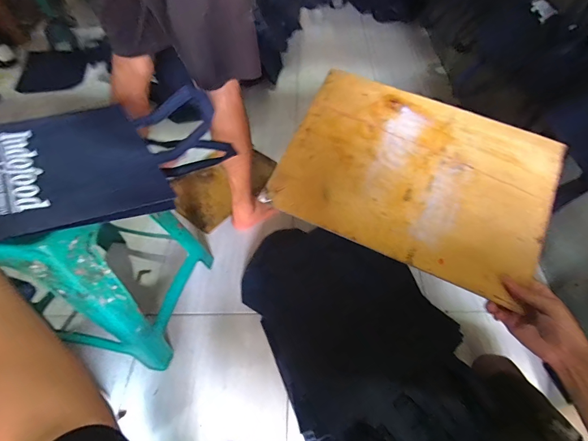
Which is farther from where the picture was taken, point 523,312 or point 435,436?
point 435,436

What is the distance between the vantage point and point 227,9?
66.7cm

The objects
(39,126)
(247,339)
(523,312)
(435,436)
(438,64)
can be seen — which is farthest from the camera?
(438,64)

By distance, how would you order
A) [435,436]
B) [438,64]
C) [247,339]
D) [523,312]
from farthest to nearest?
[438,64]
[247,339]
[435,436]
[523,312]

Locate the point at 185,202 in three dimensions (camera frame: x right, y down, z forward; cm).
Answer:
(-37.6, -6.3, 119.8)

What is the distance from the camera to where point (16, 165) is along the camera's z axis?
0.579 metres

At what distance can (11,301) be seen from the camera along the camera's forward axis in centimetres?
37.5

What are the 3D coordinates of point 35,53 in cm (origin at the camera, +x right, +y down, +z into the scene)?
(-139.3, -90.8, 191.3)

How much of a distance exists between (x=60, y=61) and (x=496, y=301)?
2485mm

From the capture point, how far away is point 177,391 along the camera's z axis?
0.851 m

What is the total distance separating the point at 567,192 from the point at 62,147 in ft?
3.586

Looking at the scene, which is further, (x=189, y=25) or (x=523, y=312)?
(x=189, y=25)

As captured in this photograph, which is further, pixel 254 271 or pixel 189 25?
pixel 254 271

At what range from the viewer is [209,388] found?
32.46 inches

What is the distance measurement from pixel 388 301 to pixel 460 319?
268mm

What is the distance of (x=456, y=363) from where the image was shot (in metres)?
0.661

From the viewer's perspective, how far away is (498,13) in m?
1.013

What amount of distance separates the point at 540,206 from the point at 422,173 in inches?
7.16

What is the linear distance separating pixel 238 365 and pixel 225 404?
9.2cm

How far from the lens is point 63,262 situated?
57.8 cm

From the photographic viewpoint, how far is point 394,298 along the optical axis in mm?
766

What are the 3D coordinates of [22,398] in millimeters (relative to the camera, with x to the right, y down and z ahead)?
(-218, 144, 286)

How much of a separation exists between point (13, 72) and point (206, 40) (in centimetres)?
156.7
